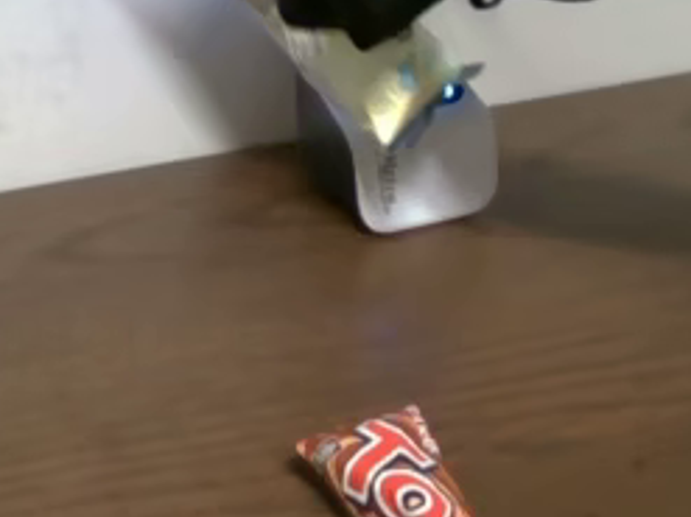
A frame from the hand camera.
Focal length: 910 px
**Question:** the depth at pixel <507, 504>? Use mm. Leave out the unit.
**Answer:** 338

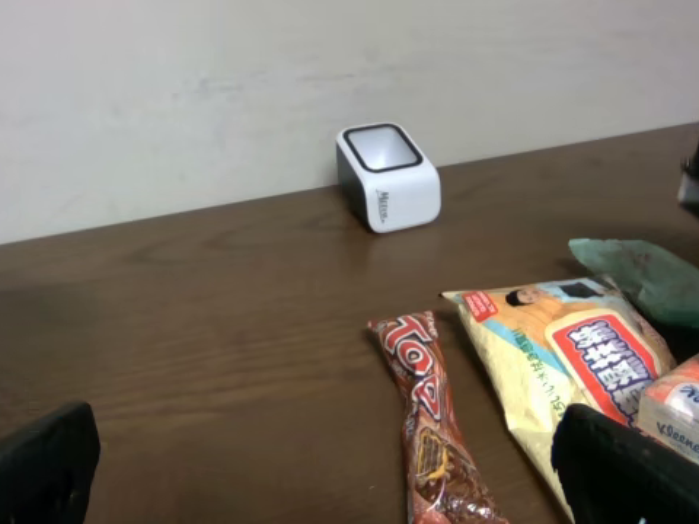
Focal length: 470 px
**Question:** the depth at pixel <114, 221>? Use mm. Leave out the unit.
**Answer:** 579

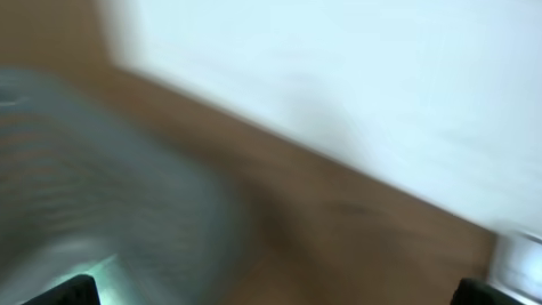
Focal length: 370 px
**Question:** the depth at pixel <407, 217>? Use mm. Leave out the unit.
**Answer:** 605

